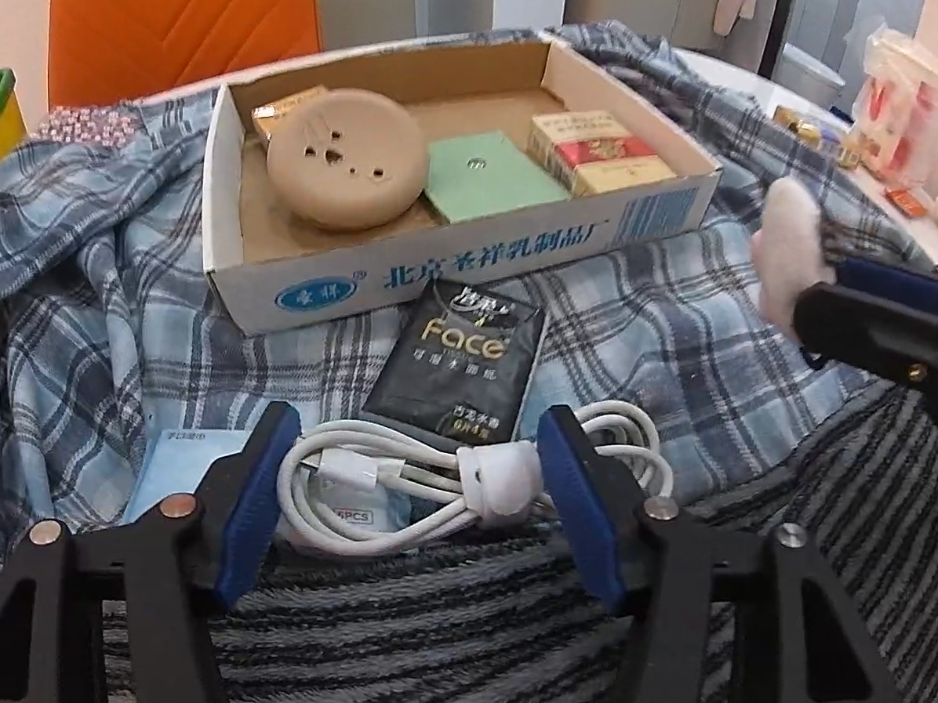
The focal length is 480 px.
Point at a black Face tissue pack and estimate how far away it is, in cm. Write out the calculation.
Pixel: (456, 372)
Edges: (395, 344), (526, 390)
Span in the image = √((526 − 395)² + (390 − 344)²) = 139 px
Real span ≈ 4.7 cm
Distance from the camera = focal length × real span ÷ span in the image = 480 × 4.7 ÷ 139 = 16.2 cm
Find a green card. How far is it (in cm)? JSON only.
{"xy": [492, 172], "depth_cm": 25.7}
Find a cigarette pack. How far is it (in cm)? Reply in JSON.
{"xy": [601, 153], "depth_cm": 24.2}
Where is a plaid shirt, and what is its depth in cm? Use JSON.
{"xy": [49, 329], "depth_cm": 17.7}
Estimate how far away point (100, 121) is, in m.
0.322
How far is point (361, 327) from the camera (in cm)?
19.4
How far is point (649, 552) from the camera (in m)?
0.066
